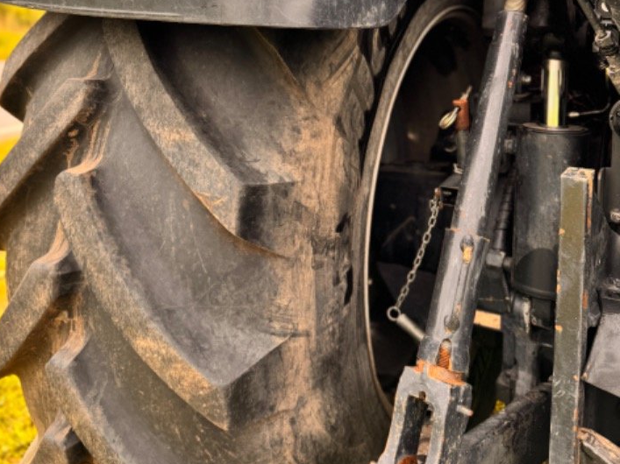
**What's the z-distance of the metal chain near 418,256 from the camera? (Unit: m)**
I'd say 2.15 metres.

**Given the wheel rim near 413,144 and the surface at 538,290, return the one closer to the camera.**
the surface at 538,290

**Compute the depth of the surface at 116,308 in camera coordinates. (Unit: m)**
Maybe 1.92 metres.

